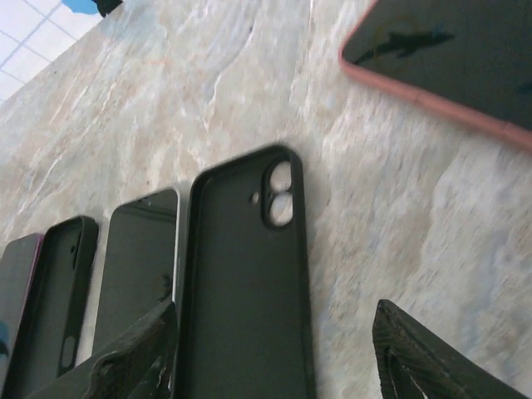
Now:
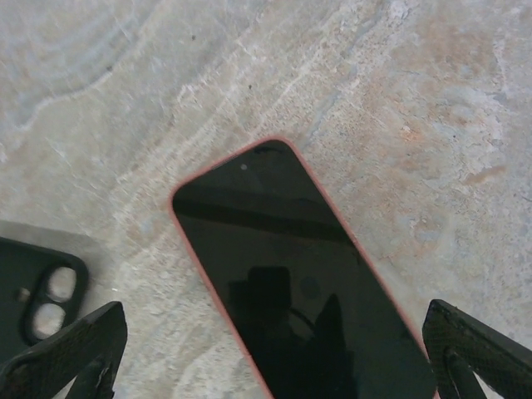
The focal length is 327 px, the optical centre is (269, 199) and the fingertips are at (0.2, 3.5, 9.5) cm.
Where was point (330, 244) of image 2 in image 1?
out of view
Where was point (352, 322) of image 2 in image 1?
out of view
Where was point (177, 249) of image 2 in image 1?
[368, 100]
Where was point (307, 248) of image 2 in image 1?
out of view
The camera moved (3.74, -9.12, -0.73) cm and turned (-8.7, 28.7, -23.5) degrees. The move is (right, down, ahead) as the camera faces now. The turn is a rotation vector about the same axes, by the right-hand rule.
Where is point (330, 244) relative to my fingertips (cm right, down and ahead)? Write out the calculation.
Same point in image 1: out of view, so can't triangulate
Estimated depth ≈ 15.9 cm
Right of the camera = (x - centre x) * depth / focal length = (330 - 269) * 15.9 / 327 = 3.0 cm
Down from the camera = (y - centre y) * depth / focal length = (244 - 199) * 15.9 / 327 = 2.2 cm
From the fingertips = (right, down, depth) - fingertips = (3.0, 2.2, 15.9) - (0.2, 3.5, 9.5) = (2.8, -1.3, 6.4) cm
Between the fingers? no
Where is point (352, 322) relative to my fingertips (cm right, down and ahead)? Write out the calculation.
Same point in image 1: out of view, so can't triangulate
Estimated depth ≈ 15.0 cm
Right of the camera = (x - centre x) * depth / focal length = (352 - 269) * 15.0 / 327 = 3.8 cm
Down from the camera = (y - centre y) * depth / focal length = (322 - 199) * 15.0 / 327 = 5.6 cm
From the fingertips = (right, down, depth) - fingertips = (3.8, 5.6, 15.0) - (0.2, 3.5, 9.5) = (3.6, 2.1, 5.5) cm
Between the fingers? no
